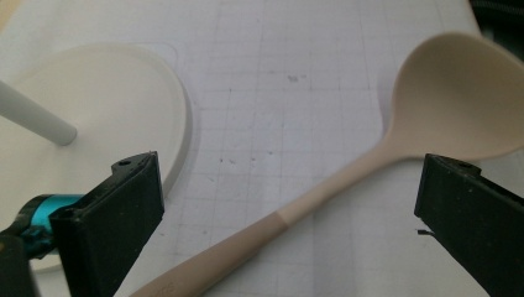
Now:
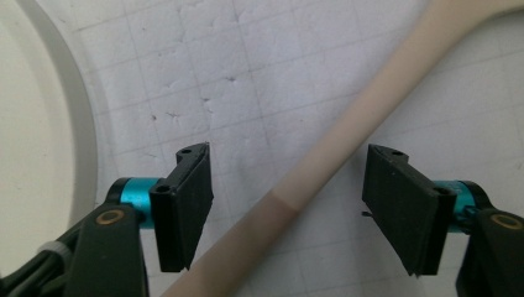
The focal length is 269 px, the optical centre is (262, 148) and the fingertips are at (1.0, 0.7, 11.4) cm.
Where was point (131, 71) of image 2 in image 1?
[219, 134]
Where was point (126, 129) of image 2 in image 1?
[203, 161]
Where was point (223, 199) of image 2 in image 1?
[242, 216]
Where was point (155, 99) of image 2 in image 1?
[225, 151]
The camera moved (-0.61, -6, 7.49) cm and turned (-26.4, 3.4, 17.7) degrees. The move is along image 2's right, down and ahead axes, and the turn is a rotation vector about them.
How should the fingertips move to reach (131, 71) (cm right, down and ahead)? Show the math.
Same point in image 1: (219, 134)
Lens distortion: small
With the camera's turn undone = (219, 134) rotated by (26.4, -3.4, -17.7) degrees = (172, 18)
Disparity in y = 18 − 71 = -53 px
Pixels from centre = 18 − 148 = -130 px
Depth = (focal length × move down − pixels from centre × move ahead) / disparity = (269 × (-6) − (-130) × 7.49) / (-53) = (-1614 − (-973.7)) / (-53) = -640.3 / (-53) = 12.1 cm
Right of the camera = (x − centre x) × depth / focal length = (131 − 262) × 12.1 / 269 = -5.9 cm
Down from the camera = (y − centre y) × depth / focal length = (71 − 148) × 12.1 / 269 = -3.5 cm
Offset = (right, down, depth) − fingertips = (-5.9, -3.5, 12.1) − (1.0, 0.7, 11.4) = (-6.9, -4.2, 0.7) cm
Between the fingers? no
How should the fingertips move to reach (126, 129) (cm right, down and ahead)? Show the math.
Same point in image 1: (203, 161)
Lens distortion: small
With the camera's turn undone = (203, 161) rotated by (26.4, -3.4, -17.7) degrees = (168, 54)
Disparity in y = 54 − 129 = -75 px
Pixels from centre = 54 − 148 = -94 px
Depth = (focal length × move down − pixels from centre × move ahead) / disparity = (269 × (-6) − (-94) × 7.49) / (-75) = (-1614 − (-704.06)) / (-75) = -909.94 / (-75) = 12.1 cm
Right of the camera = (x − centre x) × depth / focal length = (126 − 262) × 12.1 / 269 = -6.1 cm
Down from the camera = (y − centre y) × depth / focal length = (129 − 148) × 12.1 / 269 = -0.9 cm
Offset = (right, down, depth) − fingertips = (-6.1, -0.9, 12.1) − (1.0, 0.7, 11.4) = (-7.1, -1.6, 0.7) cm
Between the fingers? no
